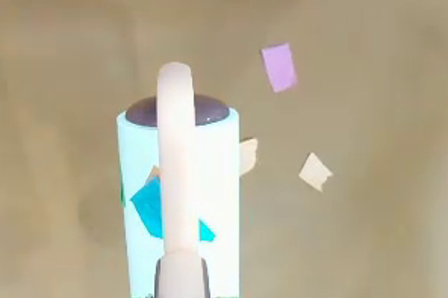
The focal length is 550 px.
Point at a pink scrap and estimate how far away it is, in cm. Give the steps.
Pixel: (279, 65)
Edge pixels: (275, 45), (284, 91)
Apparent span = √((284 - 275)² + (91 - 45)²) = 47 px
Physical span ≈ 3.1 cm
Depth = focal length × physical span / apparent span = 550 × 3.1 / 47 = 36.3 cm
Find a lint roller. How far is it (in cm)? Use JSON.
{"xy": [215, 177], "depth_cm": 18.6}
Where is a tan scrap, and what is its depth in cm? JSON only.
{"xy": [314, 173], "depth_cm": 38.6}
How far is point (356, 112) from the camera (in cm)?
40.2
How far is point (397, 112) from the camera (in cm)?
43.0
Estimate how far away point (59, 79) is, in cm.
27.7
